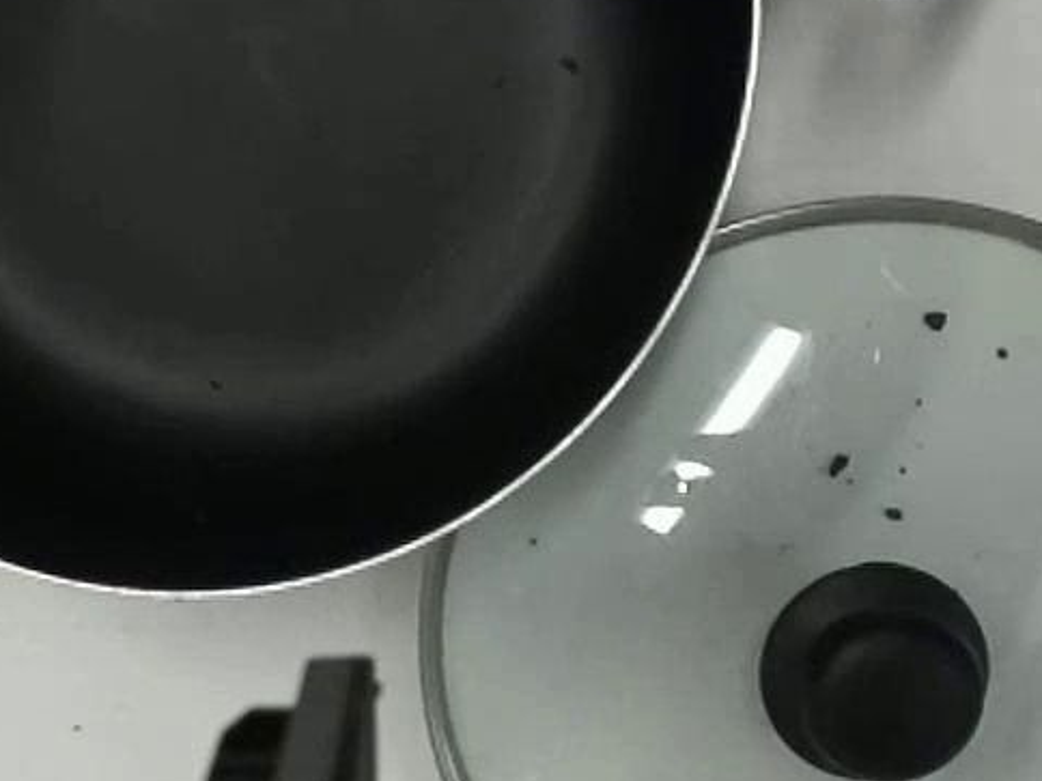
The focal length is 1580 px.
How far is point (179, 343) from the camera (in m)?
0.455
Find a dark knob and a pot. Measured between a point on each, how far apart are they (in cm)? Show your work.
Dark knob: at (870, 650), depth ~ 44.1 cm
Pot: at (171, 87), depth ~ 44.1 cm
Gap across the image ~ 25.1 cm
Depth gap = 44.1 - 44.1 = 0.0 cm
Total distance = sqrt(gap across the image**2 + depth gap**2) = sqrt(25.1**2 + 0.0**2) = 25.1 cm
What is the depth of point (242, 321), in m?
0.453
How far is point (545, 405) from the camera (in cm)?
39.7
